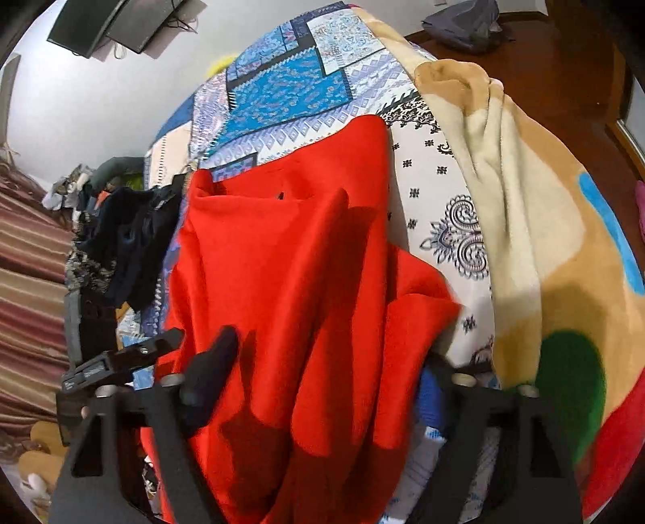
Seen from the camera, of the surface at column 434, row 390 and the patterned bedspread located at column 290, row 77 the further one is the patterned bedspread located at column 290, row 77.
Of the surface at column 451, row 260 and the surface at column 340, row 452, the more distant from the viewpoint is the surface at column 451, row 260.
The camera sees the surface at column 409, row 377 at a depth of 8.0 cm.
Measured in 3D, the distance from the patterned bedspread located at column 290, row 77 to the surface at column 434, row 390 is 51.4 cm.
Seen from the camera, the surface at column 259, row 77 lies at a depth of 41.4 cm.
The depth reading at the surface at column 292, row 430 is 8.0 cm.
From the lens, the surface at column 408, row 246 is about 12.2 cm away.
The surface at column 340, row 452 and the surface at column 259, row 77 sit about 60.3 cm from each other.
